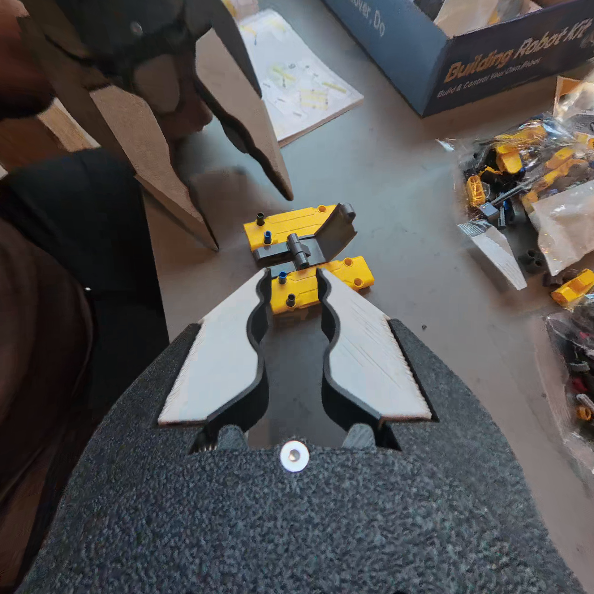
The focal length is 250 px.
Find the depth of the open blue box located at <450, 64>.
0.193 meters
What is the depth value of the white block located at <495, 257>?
0.171 meters
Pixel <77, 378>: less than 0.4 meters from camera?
yes
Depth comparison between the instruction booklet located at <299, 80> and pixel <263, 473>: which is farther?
the instruction booklet located at <299, 80>
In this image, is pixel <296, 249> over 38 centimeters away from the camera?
no
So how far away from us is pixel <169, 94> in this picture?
0.159 meters
